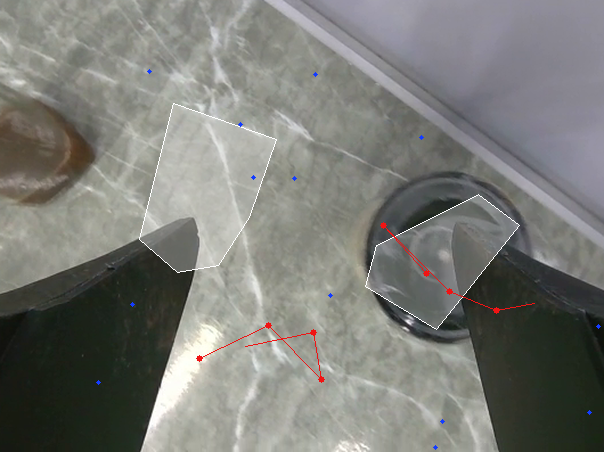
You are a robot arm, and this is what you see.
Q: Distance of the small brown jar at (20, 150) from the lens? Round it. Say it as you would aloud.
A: Twenty-five centimetres
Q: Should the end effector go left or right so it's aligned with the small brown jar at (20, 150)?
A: Left
